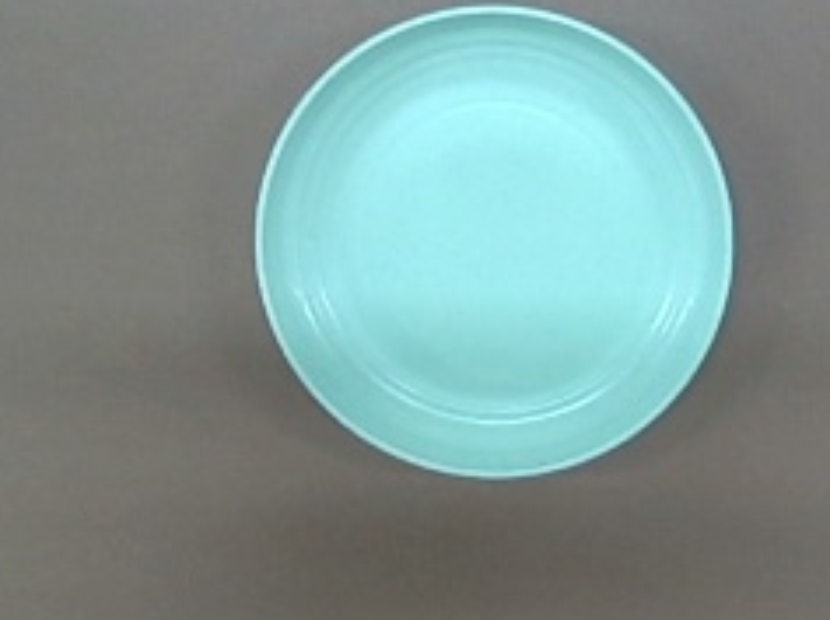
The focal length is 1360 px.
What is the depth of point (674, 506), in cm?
60.5
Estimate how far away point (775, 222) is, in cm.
58.2
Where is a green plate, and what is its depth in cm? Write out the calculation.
Pixel: (495, 215)
Edges: (257, 241), (730, 241)
Apparent span = 730 - 257 = 473 px
Actual span: about 19.5 cm
Distance from the camera = focal length * actual span / apparent span = 1360 * 19.5 / 473 = 56.1 cm
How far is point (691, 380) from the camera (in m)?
0.595
